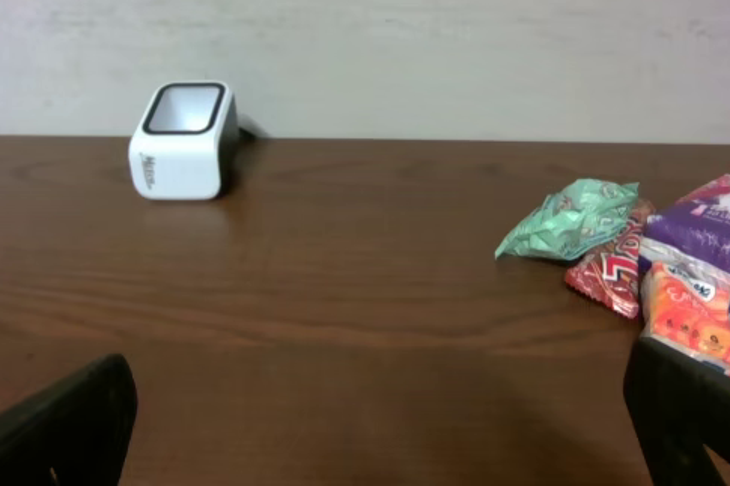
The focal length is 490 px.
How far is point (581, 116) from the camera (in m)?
0.589
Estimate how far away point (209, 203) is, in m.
0.488
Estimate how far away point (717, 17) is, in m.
0.525
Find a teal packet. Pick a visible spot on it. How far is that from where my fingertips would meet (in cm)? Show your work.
Where the fingertips would meet: pixel (367, 392), depth ~ 9.5 cm
Teal packet: pixel (578, 220), depth ~ 37.5 cm
Ahead = object depth - fingertip depth = 37.5 - 9.5 = 28.0 cm
Right of the fingertips ~ 16.2 cm
Down from the fingertips ~ -2.9 cm
Straight-line distance = sqrt(ahead**2 + right**2 + down**2) = sqrt(28.0**2 + 16.2**2 + (-2.9)**2) = 32.5 cm
